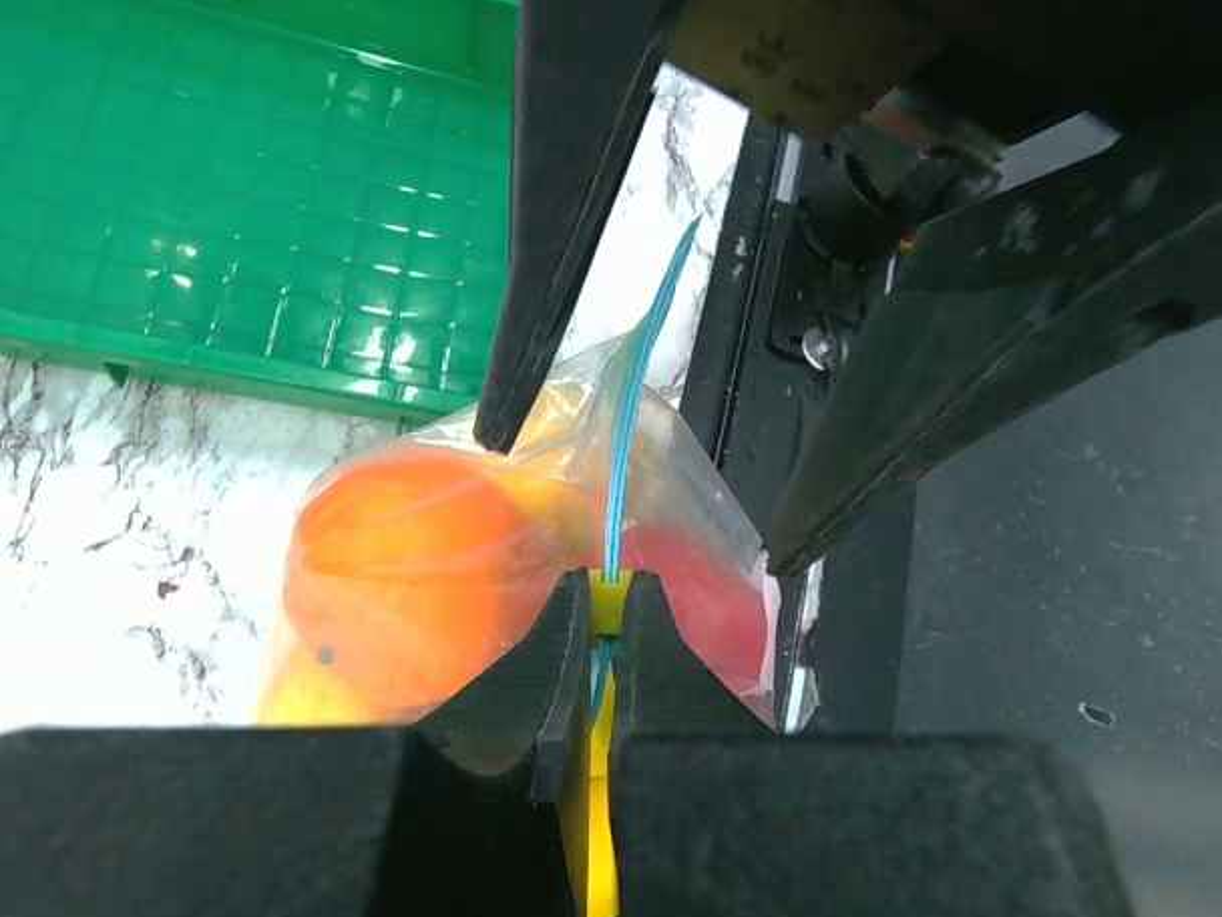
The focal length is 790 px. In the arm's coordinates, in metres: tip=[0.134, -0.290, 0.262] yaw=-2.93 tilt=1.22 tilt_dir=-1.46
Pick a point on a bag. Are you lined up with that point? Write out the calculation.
Bag: pixel (435, 541)
Going straight down, the gripper lands at: (499, 696)
Offset right in the picture ~ -0.034 m
Offset up in the picture ~ 0.023 m
Picture right, in the arm's axes = (cos(yaw), sin(yaw)) = (cos(-2.93), sin(-2.93)) = (-0.978, -0.210)
Picture up, in the arm's axes = (-sin(yaw), cos(yaw)) = (0.210, -0.978)
Move = offset right * picture right + offset up * picture up = -0.034 * (-0.978, -0.210) + 0.023 * (0.210, -0.978) = (0.038, -0.015) m
Goal = tip + move = (0.134, -0.290) + (0.038, -0.015) = (0.172, -0.305) m
Length of the move = sqrt(0.038**2 + (-0.015)**2) = 0.041 m
Lined up (within 0.02 m)? 0.041 >= 0.02, so no
